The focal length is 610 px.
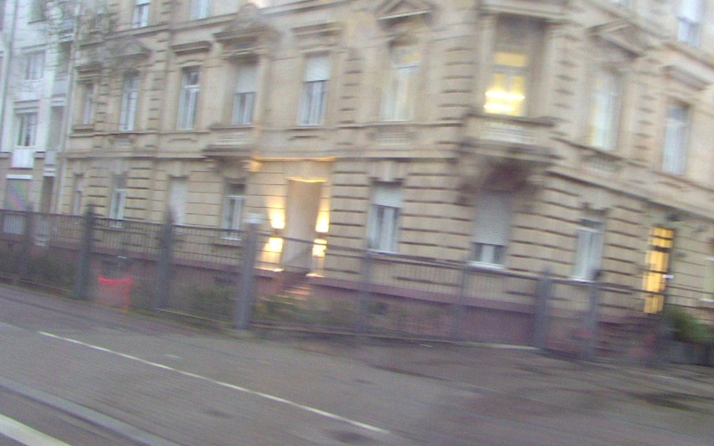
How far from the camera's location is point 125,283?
46.1 ft

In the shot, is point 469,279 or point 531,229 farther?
point 531,229

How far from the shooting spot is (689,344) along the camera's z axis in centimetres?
1604

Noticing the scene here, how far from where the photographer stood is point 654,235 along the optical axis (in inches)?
708

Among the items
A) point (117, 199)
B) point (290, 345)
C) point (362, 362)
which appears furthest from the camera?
point (117, 199)

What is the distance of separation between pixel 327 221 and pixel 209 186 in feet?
18.2

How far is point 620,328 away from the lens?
16844mm

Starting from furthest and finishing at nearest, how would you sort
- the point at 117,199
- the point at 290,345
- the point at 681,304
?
the point at 117,199 → the point at 681,304 → the point at 290,345

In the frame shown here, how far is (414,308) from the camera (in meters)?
16.1

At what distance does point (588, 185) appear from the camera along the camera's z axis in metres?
16.5

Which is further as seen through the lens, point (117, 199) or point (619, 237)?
point (117, 199)

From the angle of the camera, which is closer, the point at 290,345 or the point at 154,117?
the point at 290,345

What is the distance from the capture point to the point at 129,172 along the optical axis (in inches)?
953

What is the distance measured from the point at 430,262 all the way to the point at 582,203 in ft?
17.7

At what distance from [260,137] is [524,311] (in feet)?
33.3

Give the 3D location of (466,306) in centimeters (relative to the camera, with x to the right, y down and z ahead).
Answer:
(264, 193, 1426)

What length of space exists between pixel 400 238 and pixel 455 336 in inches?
134

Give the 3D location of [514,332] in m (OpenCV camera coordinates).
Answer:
(4.15, 2.75, 15.48)

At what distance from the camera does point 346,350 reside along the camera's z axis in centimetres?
1129

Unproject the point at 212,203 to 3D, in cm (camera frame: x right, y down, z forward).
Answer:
(-496, -61, 2161)

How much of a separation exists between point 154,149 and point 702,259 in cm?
1959

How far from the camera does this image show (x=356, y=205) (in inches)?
697

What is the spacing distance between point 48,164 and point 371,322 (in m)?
18.8
